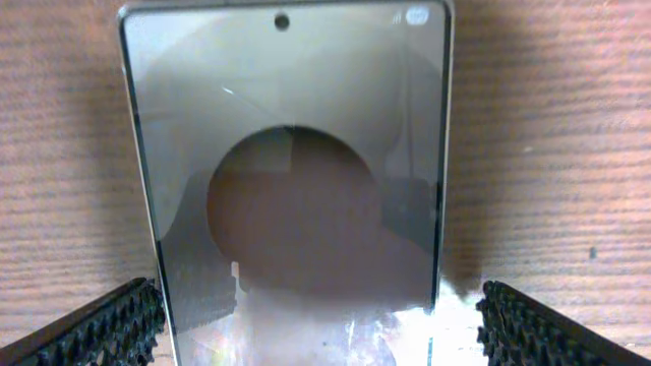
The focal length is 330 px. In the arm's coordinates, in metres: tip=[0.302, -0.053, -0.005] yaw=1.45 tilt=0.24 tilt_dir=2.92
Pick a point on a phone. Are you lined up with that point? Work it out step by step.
Phone: pixel (290, 153)
Spot straight below the gripper: (324, 300)
Gap right in the image ≈ -0.009 m
Gap up in the image ≈ 0.043 m
Image right, in the arm's axes = (cos(yaw), sin(yaw)) = (cos(1.45), sin(1.45)) = (0.121, 0.993)
Image up, in the arm's axes = (-sin(yaw), cos(yaw)) = (-0.993, 0.121)
Move = gap right × image right + gap up × image up = -0.009 × (0.121, 0.993) + 0.043 × (-0.993, 0.121) = (-0.044, -0.004) m
Target = tip + move = (0.302, -0.053) + (-0.044, -0.004) = (0.258, -0.057) m
Length of the move = √((-0.044)² + (-0.004)²) = 0.044 m
Lined up (within 0.02 m)? 0.044 ≥ 0.02, so no
